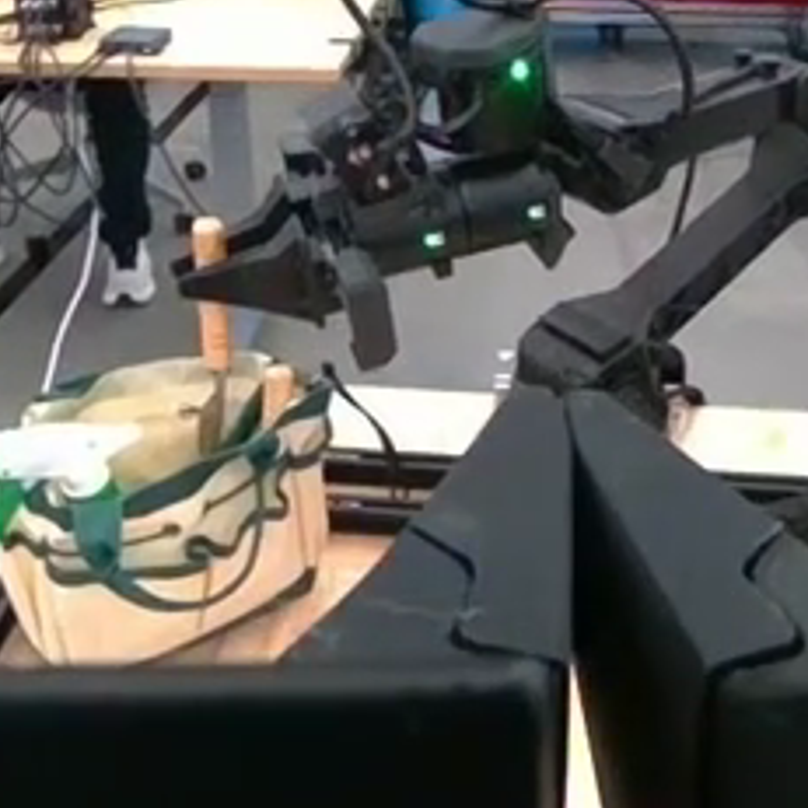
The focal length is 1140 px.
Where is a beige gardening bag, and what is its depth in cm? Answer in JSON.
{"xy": [145, 564], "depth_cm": 62.4}
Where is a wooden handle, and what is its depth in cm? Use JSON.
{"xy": [215, 225], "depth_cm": 63.3}
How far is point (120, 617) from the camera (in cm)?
63.7
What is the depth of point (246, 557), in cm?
67.4
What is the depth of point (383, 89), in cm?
60.0
